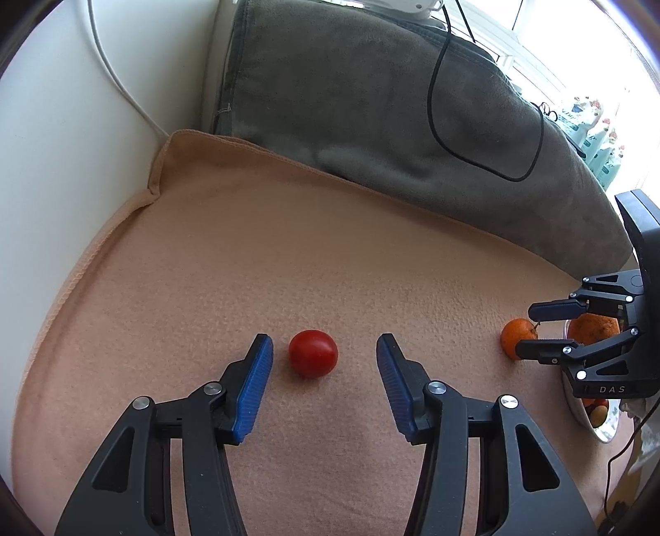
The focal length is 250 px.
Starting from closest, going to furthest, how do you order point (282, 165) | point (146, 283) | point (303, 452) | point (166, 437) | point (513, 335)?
point (166, 437), point (303, 452), point (146, 283), point (513, 335), point (282, 165)

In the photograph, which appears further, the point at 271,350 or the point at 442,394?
the point at 271,350

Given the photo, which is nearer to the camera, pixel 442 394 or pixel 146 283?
pixel 442 394

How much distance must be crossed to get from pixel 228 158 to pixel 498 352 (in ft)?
0.952

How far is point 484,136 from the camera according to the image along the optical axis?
0.621 ft

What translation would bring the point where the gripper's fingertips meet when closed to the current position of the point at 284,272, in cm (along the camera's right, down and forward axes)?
(-2.7, -3.6, 3.4)

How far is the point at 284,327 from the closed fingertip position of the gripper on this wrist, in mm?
25

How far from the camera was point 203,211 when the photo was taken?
0.587 ft

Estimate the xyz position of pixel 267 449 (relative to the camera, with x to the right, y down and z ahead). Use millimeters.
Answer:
(-27, 80, 94)

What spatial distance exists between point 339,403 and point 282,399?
0.029 metres

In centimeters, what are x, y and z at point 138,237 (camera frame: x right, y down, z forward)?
(-13.5, -2.7, 14.6)

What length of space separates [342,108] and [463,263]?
195mm

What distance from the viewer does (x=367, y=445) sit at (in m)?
0.106

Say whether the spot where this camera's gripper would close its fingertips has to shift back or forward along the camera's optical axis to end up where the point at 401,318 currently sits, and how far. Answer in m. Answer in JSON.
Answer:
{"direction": "forward", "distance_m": 0.037}

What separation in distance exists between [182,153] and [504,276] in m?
0.359

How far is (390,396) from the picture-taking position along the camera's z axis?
8.6 cm

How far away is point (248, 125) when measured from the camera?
0.694 ft

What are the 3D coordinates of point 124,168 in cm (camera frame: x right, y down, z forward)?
(-14.9, -7.9, 13.2)

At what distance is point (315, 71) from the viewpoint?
0.579 feet

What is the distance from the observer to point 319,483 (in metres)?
0.088

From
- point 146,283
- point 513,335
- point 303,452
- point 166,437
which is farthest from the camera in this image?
point 513,335

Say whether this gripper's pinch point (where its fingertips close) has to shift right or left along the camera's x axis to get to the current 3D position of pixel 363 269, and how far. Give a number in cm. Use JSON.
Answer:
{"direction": "right", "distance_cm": 2.8}

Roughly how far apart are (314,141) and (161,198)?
157 millimetres

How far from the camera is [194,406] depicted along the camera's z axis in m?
0.065

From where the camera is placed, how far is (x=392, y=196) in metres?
0.250

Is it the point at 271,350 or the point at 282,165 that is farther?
the point at 282,165

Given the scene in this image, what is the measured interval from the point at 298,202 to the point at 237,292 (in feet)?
0.345
